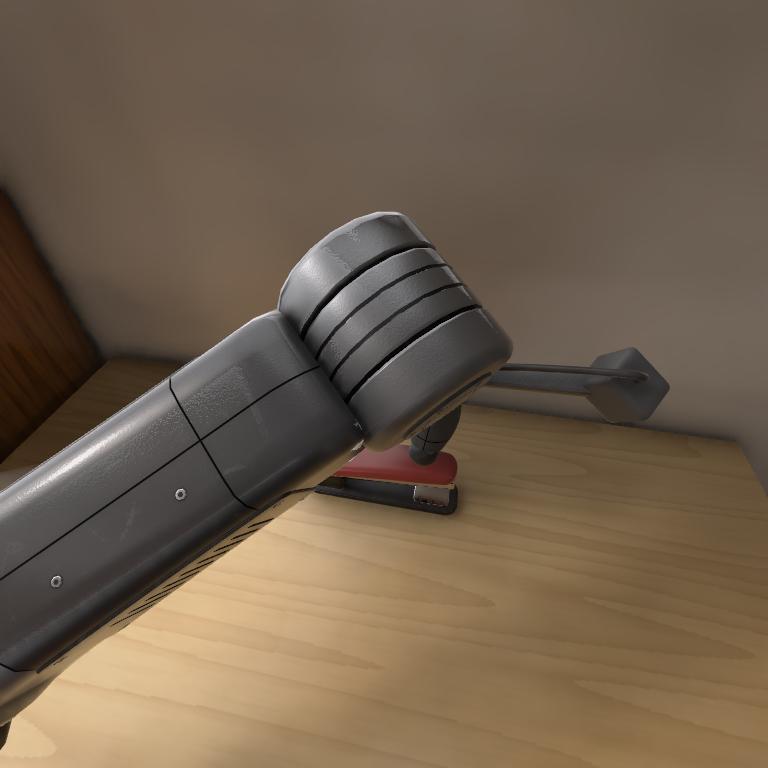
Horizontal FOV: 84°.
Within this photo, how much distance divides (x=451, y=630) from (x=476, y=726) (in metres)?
0.061

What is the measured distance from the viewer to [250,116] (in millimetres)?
354

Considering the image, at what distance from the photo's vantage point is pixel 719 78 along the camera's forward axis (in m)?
0.285

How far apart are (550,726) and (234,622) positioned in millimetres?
244

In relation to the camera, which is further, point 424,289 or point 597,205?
point 597,205

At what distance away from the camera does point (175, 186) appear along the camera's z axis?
1.338 ft

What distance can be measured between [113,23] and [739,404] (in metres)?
0.671

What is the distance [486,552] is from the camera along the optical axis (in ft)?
1.265

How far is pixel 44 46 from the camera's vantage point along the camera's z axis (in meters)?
0.348

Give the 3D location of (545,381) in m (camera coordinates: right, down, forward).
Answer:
(0.074, -0.001, 0.195)

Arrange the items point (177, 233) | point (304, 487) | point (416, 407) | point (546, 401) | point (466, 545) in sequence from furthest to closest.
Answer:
point (546, 401), point (177, 233), point (466, 545), point (304, 487), point (416, 407)

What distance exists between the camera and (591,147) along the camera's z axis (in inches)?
12.77

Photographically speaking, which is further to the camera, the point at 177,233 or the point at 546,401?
the point at 546,401

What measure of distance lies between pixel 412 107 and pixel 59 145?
336 millimetres

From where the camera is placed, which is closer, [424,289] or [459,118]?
[424,289]

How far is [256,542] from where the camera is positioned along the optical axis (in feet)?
1.281

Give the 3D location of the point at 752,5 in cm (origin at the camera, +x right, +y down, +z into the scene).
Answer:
(22.5, -23.1, 26.0)

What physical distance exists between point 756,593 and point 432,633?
28.0 cm

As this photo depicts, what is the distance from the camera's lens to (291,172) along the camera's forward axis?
1.242 ft

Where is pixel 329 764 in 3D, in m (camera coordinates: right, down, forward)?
(-0.036, 0.249, 0.279)

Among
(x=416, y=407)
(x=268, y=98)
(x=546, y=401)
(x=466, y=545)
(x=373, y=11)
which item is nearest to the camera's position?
(x=416, y=407)

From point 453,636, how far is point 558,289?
12.48 inches

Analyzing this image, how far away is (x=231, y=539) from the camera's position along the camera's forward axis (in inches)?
5.79
